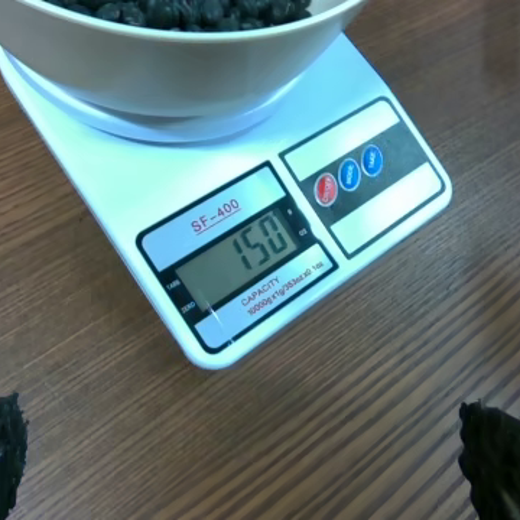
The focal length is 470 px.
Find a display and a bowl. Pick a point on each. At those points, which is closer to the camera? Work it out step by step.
Display: pixel (254, 247), depth ~ 19.6 cm
Bowl: pixel (155, 72), depth ~ 13.2 cm
Compare the depths: 13.2 < 19.6
Closer: bowl
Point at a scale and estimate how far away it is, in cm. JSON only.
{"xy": [250, 202], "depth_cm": 19.9}
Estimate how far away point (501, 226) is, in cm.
25.0
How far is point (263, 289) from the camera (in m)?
0.192
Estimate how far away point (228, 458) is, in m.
0.188
